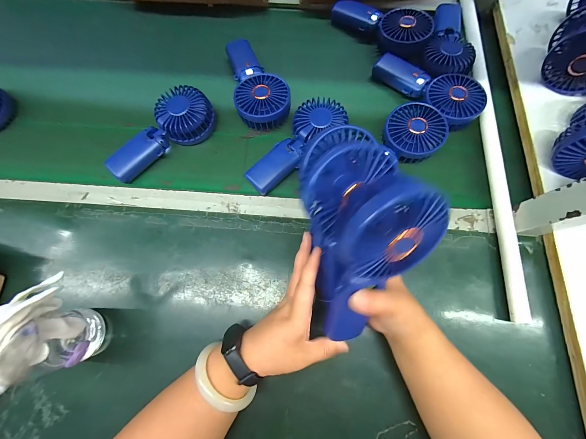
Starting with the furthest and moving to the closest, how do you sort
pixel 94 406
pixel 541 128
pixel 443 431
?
pixel 541 128, pixel 94 406, pixel 443 431

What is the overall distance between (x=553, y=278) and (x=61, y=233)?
683mm

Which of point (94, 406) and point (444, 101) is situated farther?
point (444, 101)

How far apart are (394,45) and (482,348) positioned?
0.478 meters

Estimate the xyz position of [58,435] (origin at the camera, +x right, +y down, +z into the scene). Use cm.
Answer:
(-28.1, 25.9, 30.4)

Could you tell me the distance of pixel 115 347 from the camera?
13.00 inches

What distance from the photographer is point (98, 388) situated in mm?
317

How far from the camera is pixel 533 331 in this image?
1.076 feet

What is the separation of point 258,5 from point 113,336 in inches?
23.98

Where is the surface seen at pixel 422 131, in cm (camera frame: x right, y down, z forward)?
(19.1, -13.0, 37.4)

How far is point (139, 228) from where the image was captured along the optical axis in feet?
1.201

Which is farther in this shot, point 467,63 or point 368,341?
point 467,63

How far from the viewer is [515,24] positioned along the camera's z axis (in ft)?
1.447

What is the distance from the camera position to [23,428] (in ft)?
0.994

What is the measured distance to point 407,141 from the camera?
373mm

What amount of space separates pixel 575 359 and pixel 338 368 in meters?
0.285

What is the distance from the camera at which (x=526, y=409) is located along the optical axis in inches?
12.14

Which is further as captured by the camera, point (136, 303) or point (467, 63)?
point (467, 63)

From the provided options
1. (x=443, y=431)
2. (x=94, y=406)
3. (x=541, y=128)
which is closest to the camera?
(x=443, y=431)

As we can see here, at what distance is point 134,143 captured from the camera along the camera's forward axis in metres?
0.387

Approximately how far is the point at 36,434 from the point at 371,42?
757 millimetres

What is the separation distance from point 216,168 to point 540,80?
0.536m

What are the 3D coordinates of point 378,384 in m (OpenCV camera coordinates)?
(0.107, 0.207, 0.319)
